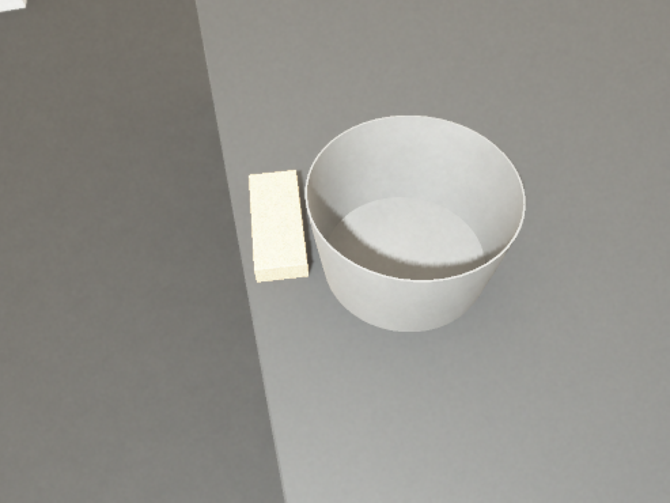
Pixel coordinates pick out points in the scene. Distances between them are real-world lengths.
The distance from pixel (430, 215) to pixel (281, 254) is 17 cm.
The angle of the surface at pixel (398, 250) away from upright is 90 deg.
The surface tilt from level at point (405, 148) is 83 deg.
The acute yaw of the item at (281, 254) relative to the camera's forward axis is 6 deg.
